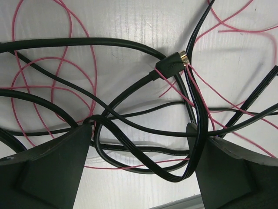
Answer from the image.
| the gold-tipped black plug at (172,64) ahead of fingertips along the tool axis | 0.026 metres |
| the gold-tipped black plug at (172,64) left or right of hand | right |
